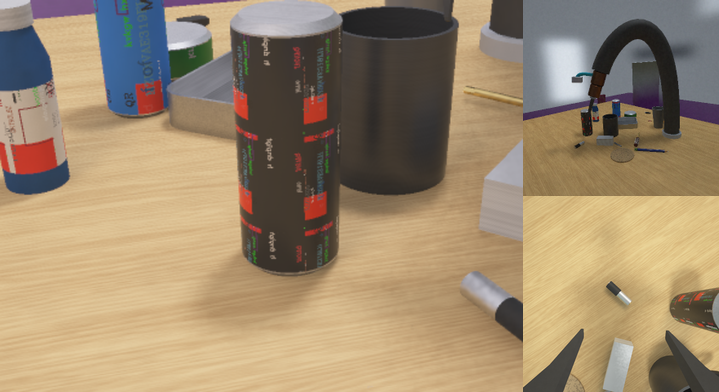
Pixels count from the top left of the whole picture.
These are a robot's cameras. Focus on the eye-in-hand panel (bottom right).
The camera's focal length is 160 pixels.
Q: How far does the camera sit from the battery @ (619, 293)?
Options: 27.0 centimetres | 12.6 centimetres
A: 27.0 centimetres
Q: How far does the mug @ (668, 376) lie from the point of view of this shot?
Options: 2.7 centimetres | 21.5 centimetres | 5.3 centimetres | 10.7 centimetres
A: 21.5 centimetres
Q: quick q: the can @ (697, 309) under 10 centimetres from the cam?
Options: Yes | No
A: No
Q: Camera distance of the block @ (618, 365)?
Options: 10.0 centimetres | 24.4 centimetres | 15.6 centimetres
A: 24.4 centimetres
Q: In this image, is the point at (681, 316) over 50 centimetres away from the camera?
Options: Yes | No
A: No
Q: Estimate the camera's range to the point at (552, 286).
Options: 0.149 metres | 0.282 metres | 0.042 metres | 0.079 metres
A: 0.282 metres
